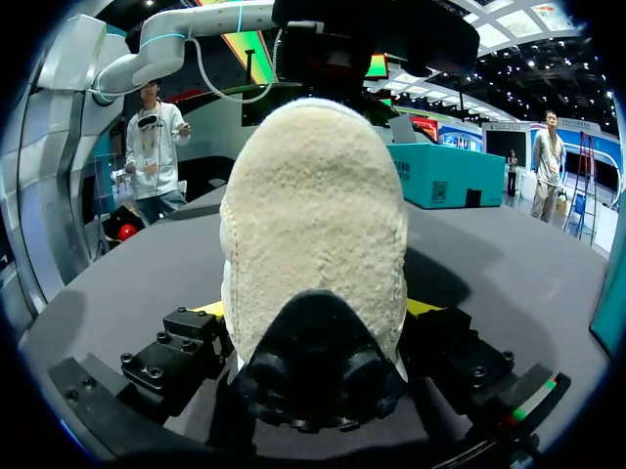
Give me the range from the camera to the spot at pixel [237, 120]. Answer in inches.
Close to 89.8 inches.
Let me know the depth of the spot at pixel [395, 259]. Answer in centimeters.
About 6.7 centimeters.
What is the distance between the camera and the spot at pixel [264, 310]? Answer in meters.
0.062 meters.
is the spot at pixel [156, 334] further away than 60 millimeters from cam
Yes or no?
Yes.
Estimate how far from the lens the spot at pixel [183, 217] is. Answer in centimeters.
That's 41.4 centimeters.
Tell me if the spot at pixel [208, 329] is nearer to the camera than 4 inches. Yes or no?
Yes.
